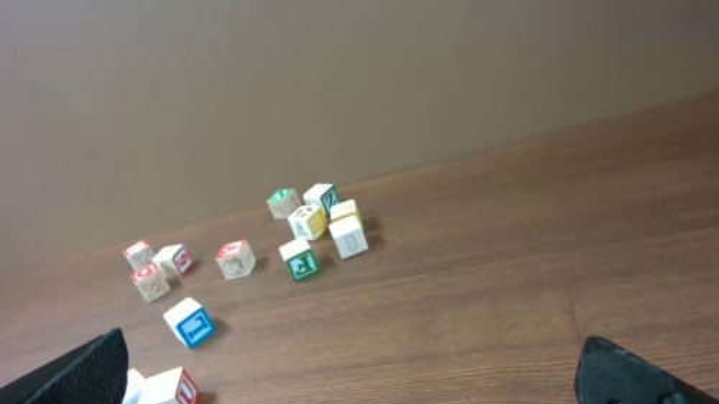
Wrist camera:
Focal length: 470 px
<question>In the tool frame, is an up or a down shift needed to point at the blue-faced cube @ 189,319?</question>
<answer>down</answer>
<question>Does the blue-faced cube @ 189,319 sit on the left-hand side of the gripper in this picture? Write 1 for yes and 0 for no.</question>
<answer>1</answer>
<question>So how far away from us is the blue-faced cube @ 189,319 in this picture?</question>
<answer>42.8 cm</answer>
